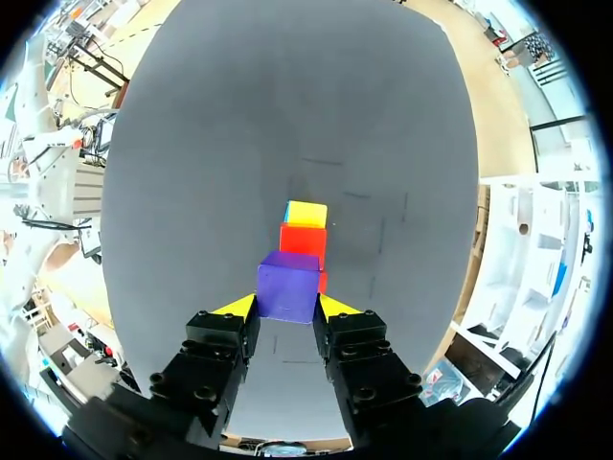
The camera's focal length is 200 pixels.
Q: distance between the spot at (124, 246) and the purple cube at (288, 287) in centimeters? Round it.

31 cm

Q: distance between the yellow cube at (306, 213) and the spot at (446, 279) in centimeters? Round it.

29 cm

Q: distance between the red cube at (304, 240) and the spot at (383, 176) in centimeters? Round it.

18 cm

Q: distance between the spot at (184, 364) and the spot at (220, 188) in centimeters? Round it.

22 cm

